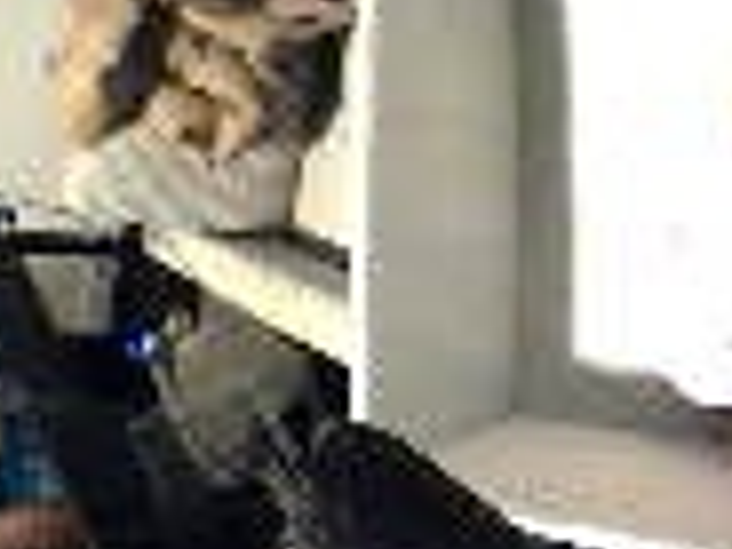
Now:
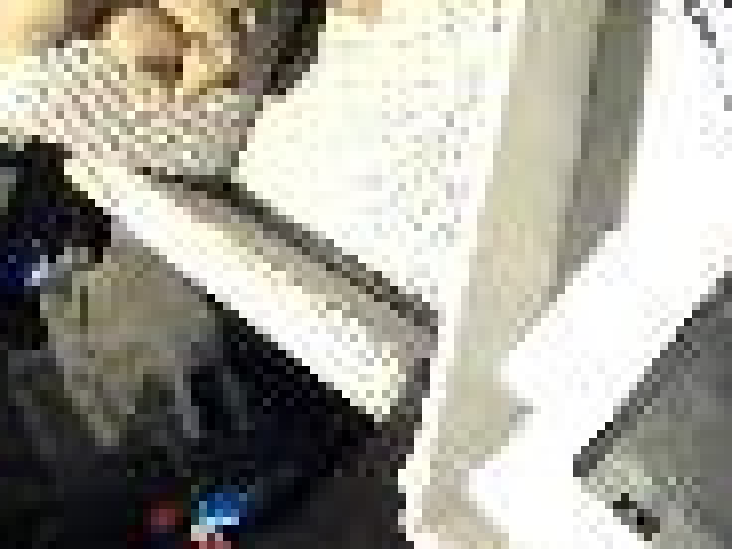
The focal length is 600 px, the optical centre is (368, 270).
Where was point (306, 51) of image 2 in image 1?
[332, 92]
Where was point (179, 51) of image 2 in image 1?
[211, 117]
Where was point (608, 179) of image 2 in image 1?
[549, 130]
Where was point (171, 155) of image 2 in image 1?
[230, 213]
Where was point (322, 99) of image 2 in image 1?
[353, 132]
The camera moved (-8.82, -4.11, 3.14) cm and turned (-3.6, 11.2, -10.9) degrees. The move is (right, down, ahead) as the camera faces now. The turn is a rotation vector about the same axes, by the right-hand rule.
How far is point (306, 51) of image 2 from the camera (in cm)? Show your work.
Same point in image 1: (332, 92)
Lens distortion: too large to triangulate
Depth by eye ≈ 89.8 cm
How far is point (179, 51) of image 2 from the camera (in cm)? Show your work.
Same point in image 1: (211, 117)
Lens distortion: too large to triangulate
Depth by eye ≈ 75.3 cm
